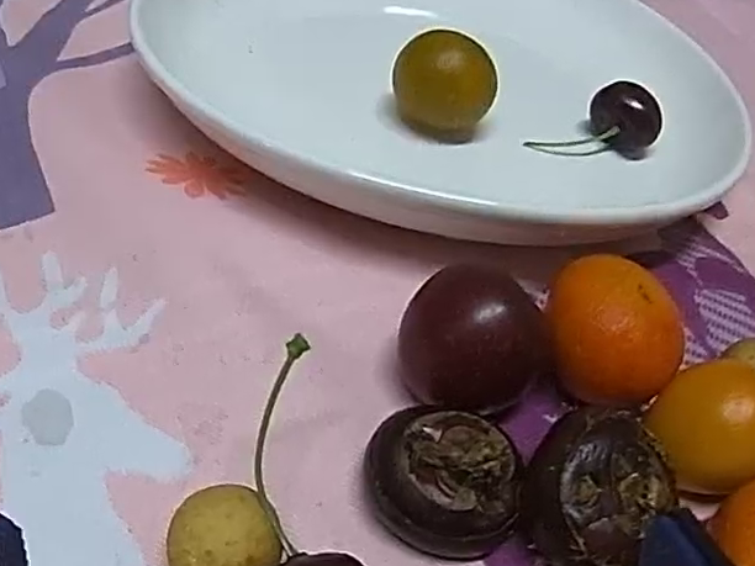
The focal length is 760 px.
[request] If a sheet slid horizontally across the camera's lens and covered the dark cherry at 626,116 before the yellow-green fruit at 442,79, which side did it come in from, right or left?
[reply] right
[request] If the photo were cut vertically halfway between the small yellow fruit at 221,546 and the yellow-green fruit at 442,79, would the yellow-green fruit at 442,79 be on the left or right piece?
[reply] right
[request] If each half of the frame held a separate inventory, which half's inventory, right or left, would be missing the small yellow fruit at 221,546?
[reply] right
